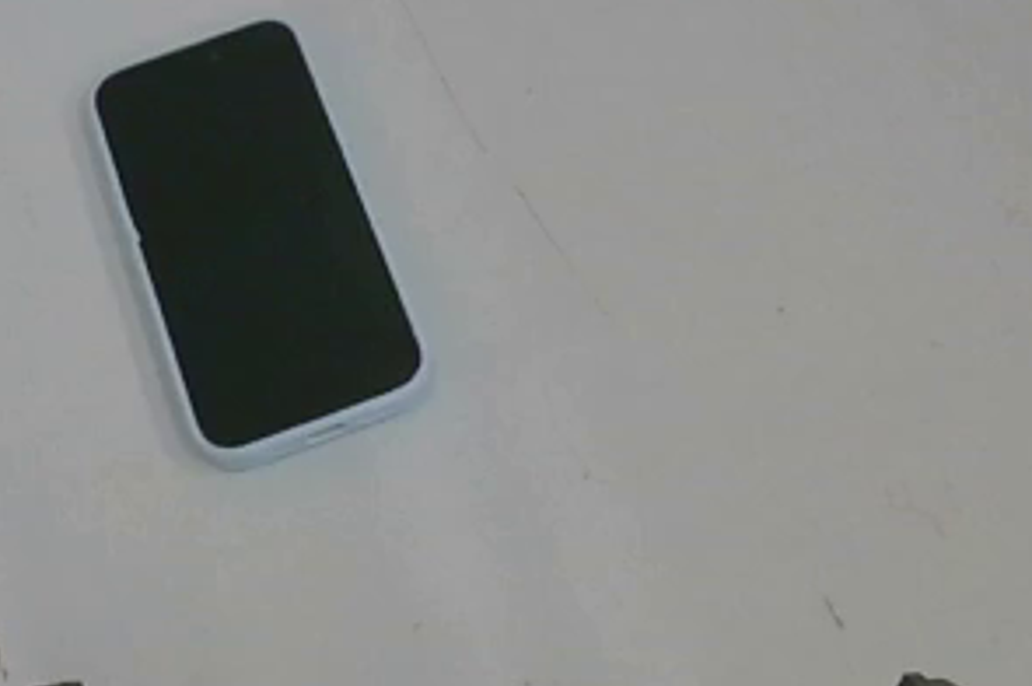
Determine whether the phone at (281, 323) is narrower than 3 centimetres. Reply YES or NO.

NO

